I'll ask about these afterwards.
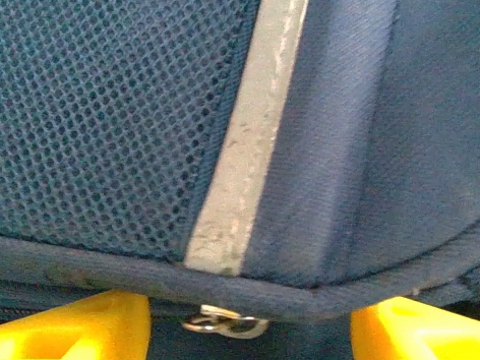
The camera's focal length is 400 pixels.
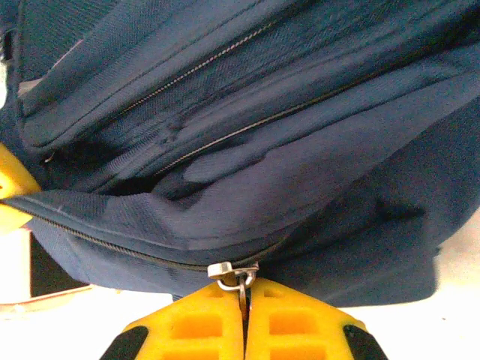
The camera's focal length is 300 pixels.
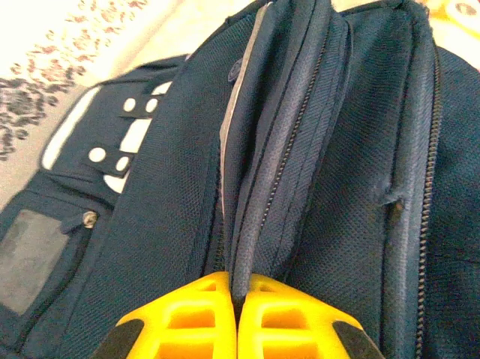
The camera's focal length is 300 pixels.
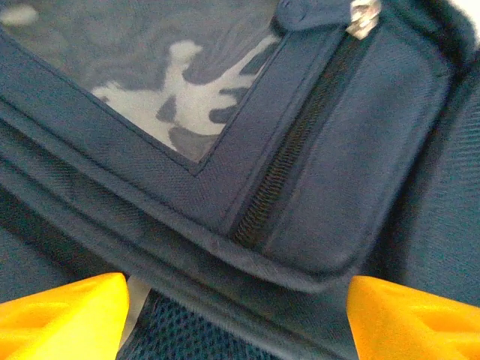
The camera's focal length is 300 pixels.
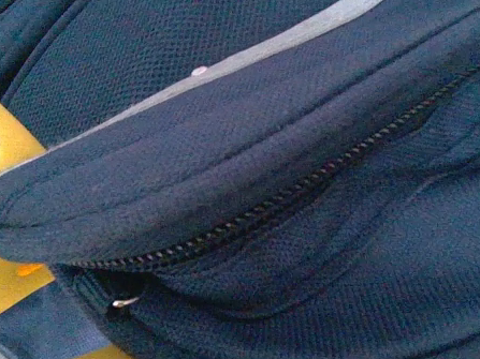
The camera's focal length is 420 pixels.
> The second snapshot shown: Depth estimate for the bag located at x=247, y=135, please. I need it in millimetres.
96
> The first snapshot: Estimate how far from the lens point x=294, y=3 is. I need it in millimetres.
81
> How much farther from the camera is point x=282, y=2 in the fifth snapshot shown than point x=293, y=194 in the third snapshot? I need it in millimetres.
44
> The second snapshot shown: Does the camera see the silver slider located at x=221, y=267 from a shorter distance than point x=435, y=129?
Yes.
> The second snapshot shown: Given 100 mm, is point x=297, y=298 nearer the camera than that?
Yes.
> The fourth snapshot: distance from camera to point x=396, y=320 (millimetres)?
67
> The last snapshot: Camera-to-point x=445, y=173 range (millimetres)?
80
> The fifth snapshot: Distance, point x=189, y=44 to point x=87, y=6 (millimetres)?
56
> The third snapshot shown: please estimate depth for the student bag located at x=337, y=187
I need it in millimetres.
91
